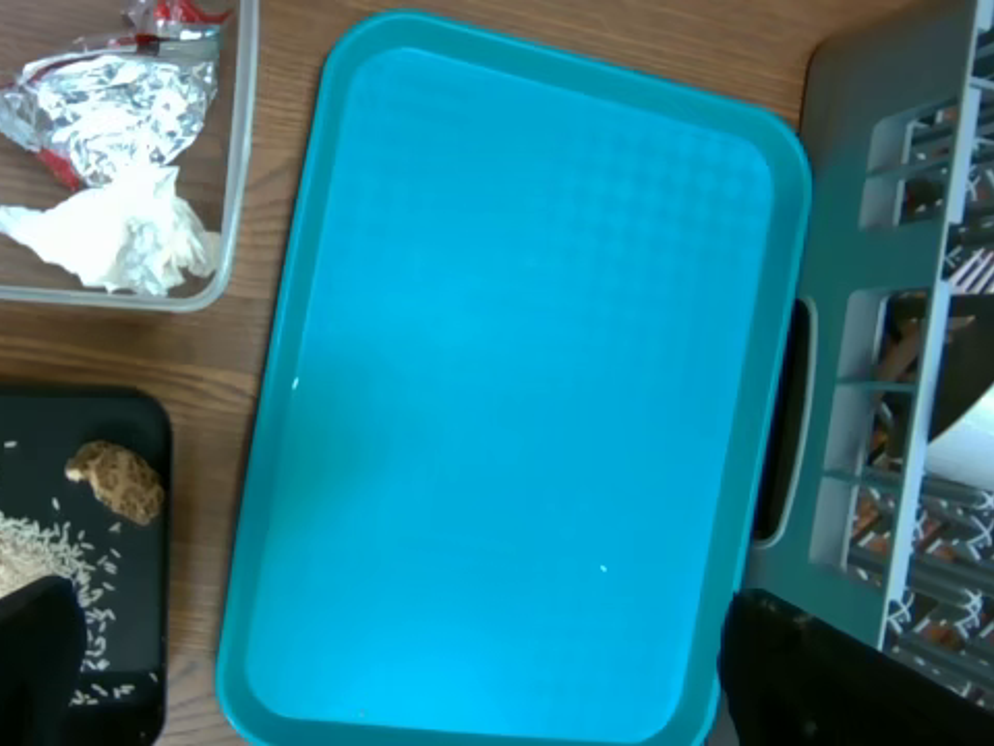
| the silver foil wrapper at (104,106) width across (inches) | 2 |
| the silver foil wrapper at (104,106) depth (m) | 0.29 |
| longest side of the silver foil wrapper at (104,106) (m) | 0.09 |
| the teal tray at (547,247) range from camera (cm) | 39 |
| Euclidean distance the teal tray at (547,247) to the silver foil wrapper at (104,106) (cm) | 24 |
